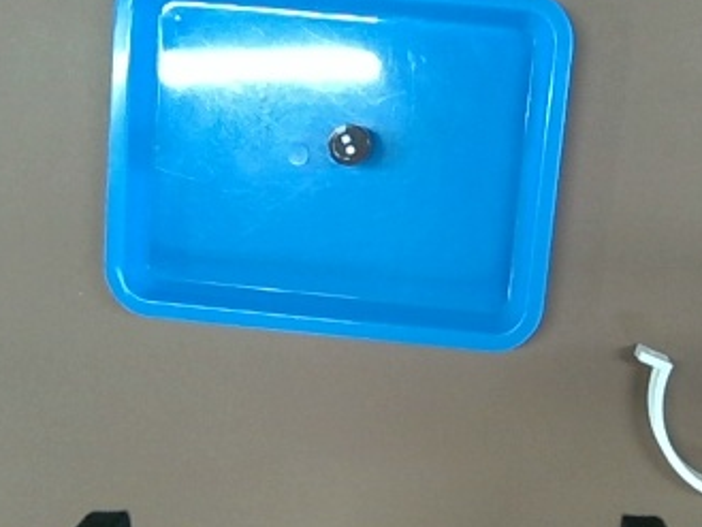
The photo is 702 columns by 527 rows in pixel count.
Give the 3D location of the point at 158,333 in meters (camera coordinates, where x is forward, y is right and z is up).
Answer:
(0.674, -0.151, -0.056)

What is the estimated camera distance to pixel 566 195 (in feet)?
2.018

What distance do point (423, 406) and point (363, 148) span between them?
0.210m

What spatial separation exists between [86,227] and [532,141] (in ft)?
1.155

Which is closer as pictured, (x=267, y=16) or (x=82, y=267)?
(x=267, y=16)

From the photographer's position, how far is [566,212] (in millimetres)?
617

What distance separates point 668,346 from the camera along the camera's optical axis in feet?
2.041

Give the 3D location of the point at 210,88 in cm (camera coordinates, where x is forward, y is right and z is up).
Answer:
(63.7, -10.6, 13.3)

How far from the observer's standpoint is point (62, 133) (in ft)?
2.161

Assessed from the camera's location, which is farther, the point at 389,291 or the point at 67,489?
the point at 67,489

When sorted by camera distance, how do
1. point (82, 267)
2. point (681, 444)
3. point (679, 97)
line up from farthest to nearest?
point (82, 267)
point (681, 444)
point (679, 97)

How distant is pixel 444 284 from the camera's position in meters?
0.637

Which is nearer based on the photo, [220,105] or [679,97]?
[679,97]

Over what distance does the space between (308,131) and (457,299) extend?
6.78 inches

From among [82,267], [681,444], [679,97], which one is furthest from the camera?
[82,267]

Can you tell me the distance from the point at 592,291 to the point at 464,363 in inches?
4.50

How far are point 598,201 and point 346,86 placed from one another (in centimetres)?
20.9

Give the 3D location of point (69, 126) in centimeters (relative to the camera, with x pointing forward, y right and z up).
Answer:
(65.8, -21.6, 10.6)

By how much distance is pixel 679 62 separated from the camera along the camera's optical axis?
1.934 feet

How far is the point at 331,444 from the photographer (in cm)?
66.9

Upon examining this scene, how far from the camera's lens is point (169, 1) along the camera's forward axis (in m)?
0.628

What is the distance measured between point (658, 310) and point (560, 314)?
0.248ft

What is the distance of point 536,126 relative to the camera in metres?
0.598
